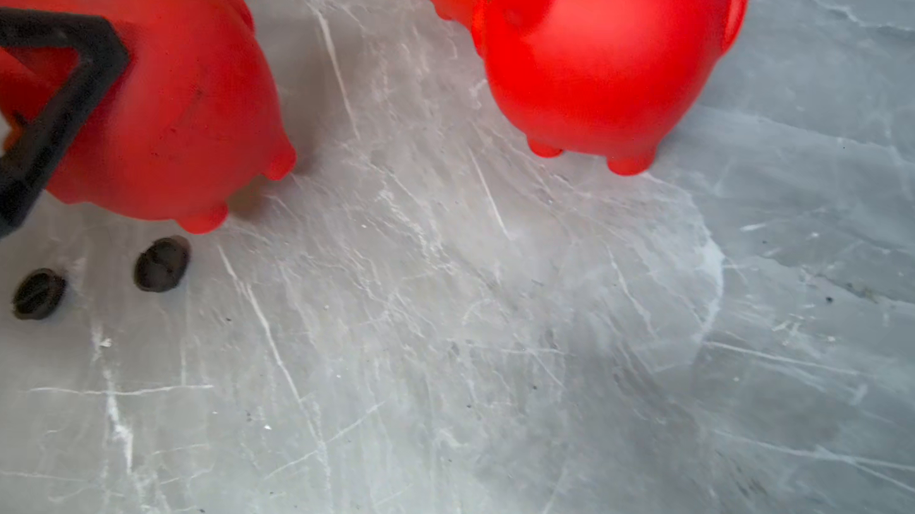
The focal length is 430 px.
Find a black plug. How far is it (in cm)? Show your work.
Location: (163, 264)
Edge pixels: (158, 292), (164, 237)
Size in pixels = sqrt((164 - 158)**2 + (292 - 237)**2) = 55 px
Actual size ~ 3.8 cm
Depth = focal length * actual size / size in pixels = 430 * 3.8 / 55 = 29.7 cm
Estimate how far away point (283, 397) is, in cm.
24.0
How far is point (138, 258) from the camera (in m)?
0.284
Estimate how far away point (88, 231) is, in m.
0.311
